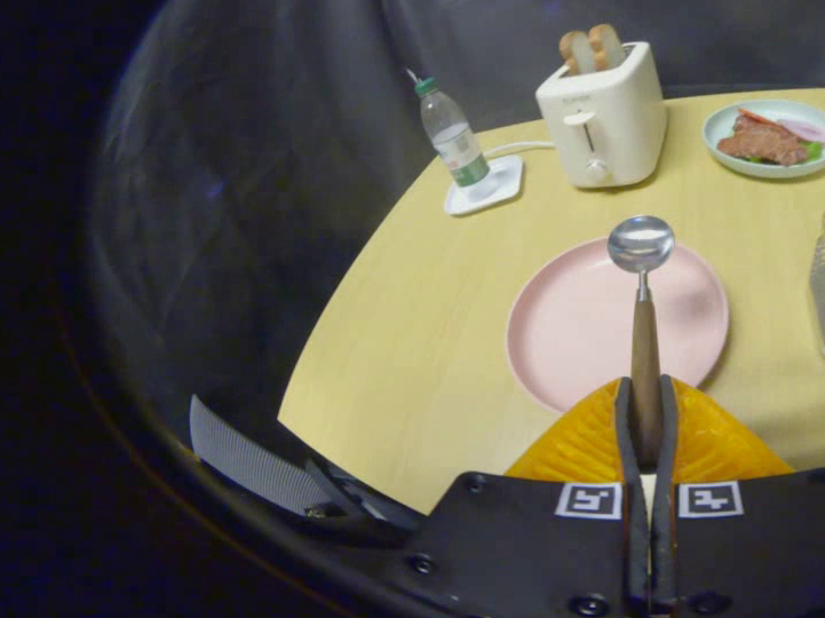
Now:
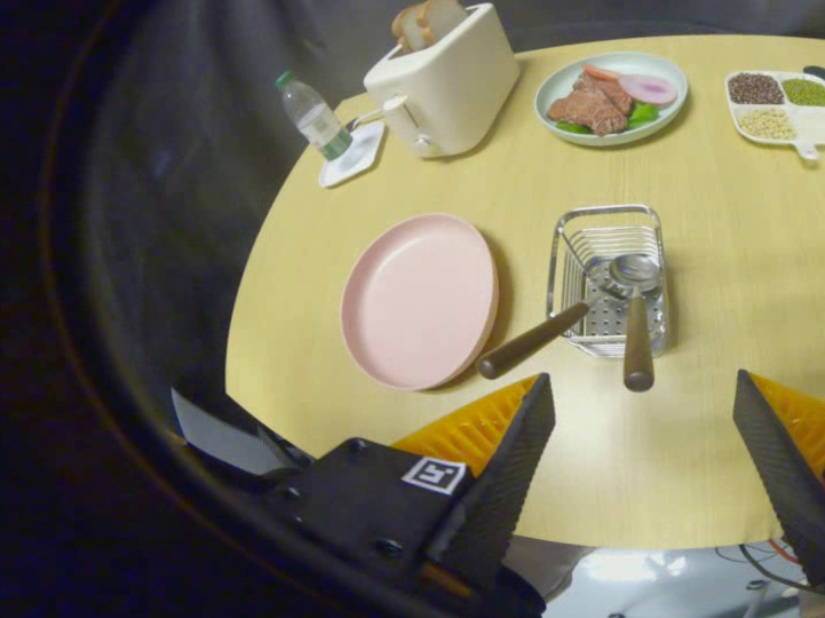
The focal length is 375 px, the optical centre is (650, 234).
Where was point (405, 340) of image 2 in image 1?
[585, 365]
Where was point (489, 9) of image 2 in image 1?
[646, 47]
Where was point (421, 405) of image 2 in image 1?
hidden
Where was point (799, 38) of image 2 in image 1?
out of view
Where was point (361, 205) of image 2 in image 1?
[506, 231]
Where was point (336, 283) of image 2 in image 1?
[479, 308]
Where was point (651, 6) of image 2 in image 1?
[772, 61]
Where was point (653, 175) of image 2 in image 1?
out of view
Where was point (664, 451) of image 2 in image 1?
out of view
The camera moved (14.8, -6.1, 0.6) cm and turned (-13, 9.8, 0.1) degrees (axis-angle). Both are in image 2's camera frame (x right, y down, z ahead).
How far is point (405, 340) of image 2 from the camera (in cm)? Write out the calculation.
Match in image 1: (585, 365)
Lens distortion: too large to triangulate
Depth: about 31.2 cm
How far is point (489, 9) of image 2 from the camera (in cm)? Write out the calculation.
Match in image 1: (646, 47)
Lens distortion: too large to triangulate
Depth: about 41.1 cm
